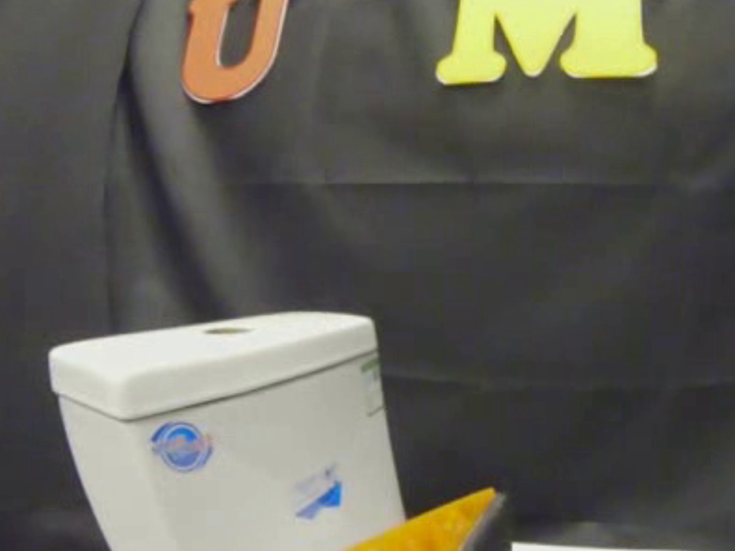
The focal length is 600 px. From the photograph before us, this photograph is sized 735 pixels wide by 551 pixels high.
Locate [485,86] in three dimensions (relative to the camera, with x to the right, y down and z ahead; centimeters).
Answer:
(18.7, -38.1, 100.3)

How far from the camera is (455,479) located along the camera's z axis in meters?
1.185

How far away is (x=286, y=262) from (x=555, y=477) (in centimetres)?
72.5

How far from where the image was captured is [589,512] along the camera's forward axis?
107.8 centimetres

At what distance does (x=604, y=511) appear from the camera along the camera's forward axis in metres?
1.063

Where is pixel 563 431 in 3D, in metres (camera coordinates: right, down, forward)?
(0.355, 0.344, 1.065)

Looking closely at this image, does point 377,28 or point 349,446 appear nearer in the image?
point 349,446

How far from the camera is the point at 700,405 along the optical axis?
950mm

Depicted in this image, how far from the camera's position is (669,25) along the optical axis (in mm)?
839

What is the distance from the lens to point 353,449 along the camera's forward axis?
0.643 meters

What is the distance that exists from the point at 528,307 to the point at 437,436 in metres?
0.372

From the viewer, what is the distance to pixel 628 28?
86.3 centimetres

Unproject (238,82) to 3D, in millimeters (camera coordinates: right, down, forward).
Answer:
(-326, -454, 1241)

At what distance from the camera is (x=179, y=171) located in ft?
4.247

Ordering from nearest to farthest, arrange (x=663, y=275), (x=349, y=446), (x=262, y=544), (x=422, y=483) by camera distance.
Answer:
(x=262, y=544)
(x=349, y=446)
(x=663, y=275)
(x=422, y=483)

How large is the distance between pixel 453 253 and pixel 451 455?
47.1cm

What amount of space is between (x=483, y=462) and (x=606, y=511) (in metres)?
0.274

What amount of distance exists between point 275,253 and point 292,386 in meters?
0.706

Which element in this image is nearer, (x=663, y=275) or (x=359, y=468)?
(x=359, y=468)

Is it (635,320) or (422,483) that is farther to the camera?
(422,483)

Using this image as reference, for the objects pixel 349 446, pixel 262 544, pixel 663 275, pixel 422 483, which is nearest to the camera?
pixel 262 544

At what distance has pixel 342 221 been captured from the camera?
3.842ft

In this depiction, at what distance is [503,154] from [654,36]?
1.157 feet
